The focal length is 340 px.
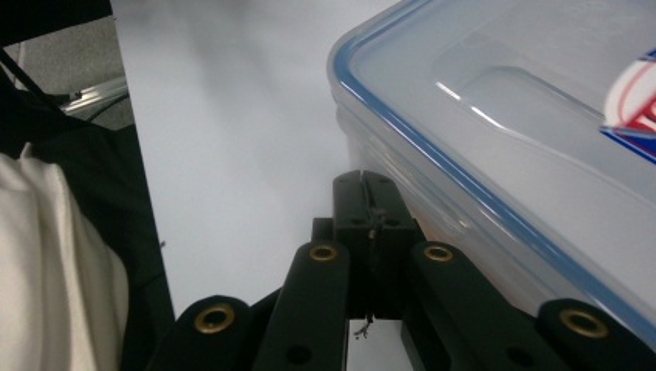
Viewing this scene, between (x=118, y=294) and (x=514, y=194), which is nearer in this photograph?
(x=514, y=194)

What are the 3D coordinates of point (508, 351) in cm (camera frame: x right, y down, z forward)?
(2.6, 2.4, 4.8)

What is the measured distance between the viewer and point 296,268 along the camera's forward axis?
0.067 meters

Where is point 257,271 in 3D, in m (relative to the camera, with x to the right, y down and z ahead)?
(-0.030, 0.036, 0.142)

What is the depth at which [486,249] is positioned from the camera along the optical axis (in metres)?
0.136

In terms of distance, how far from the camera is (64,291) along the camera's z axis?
0.518ft

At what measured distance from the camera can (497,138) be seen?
16.5cm

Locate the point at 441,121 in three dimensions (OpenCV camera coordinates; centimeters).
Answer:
(5.9, -3.3, 17.2)

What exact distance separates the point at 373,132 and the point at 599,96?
0.386ft

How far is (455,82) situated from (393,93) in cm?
3.6

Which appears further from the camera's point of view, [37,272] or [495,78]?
[495,78]

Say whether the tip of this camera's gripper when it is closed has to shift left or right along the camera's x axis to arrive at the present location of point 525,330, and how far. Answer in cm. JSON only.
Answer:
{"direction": "right", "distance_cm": 2.2}

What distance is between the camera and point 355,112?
0.179 metres

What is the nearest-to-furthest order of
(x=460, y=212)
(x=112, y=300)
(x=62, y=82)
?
(x=460, y=212), (x=112, y=300), (x=62, y=82)

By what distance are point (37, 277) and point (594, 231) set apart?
241mm

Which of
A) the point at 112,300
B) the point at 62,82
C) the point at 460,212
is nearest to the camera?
the point at 460,212

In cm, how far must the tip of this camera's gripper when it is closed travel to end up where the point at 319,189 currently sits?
4.9

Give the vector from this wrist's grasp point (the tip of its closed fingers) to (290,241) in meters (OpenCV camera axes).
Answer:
(-0.025, 0.018, 0.035)

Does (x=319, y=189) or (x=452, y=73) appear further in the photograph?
(x=452, y=73)

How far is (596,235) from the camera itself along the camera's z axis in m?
0.137

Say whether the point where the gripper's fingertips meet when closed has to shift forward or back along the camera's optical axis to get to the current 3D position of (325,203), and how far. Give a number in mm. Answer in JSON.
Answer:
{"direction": "forward", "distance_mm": 43}

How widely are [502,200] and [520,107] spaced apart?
0.065m

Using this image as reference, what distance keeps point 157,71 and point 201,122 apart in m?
0.059

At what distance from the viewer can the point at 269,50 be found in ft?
0.697

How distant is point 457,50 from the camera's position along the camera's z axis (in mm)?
197

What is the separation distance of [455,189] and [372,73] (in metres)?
0.086

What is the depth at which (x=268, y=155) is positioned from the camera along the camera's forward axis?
17.2 centimetres
